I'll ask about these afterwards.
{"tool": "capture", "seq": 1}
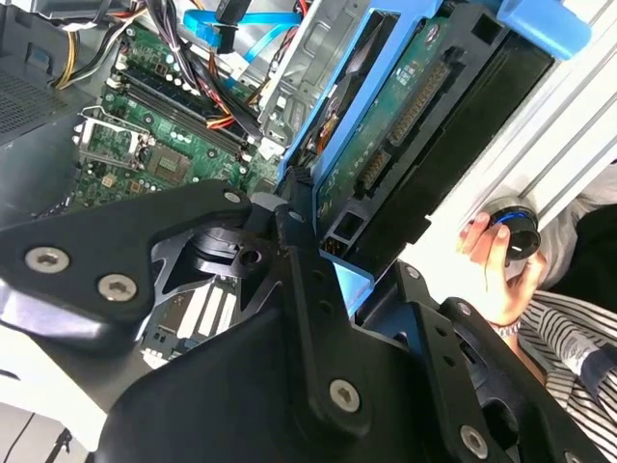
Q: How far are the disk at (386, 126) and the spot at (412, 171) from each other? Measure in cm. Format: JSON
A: {"estimate_cm": 1.4}
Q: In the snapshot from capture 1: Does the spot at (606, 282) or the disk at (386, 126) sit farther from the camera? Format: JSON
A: {"estimate": "spot at (606, 282)"}
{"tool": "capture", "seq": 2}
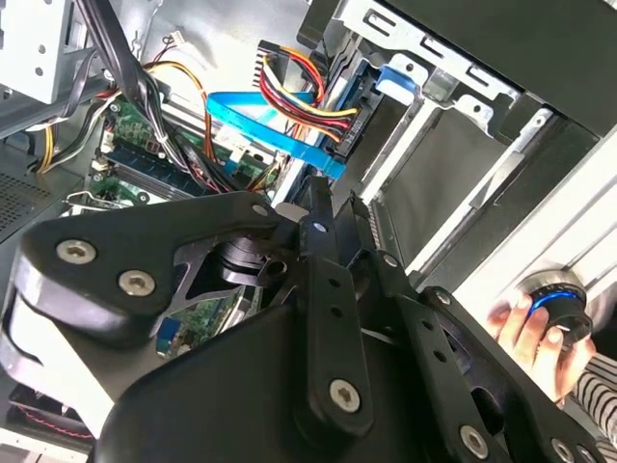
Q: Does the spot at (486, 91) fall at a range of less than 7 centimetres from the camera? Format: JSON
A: {"estimate": false}
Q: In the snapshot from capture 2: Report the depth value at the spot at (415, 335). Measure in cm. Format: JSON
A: {"estimate_cm": 8.7}
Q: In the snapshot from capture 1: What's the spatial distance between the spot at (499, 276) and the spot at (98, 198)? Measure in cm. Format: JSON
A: {"estimate_cm": 48.4}
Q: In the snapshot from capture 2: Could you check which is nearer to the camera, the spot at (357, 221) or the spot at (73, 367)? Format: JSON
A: {"estimate": "spot at (73, 367)"}
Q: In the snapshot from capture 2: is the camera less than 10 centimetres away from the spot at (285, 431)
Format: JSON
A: {"estimate": true}
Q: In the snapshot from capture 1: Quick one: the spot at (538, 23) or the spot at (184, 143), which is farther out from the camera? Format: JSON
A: {"estimate": "spot at (184, 143)"}
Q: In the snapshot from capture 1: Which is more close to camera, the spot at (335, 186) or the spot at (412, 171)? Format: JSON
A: {"estimate": "spot at (412, 171)"}
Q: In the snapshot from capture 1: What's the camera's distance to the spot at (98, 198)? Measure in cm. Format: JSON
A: {"estimate_cm": 46.3}
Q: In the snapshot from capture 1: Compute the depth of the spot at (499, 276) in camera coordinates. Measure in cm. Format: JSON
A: {"estimate_cm": 43.7}
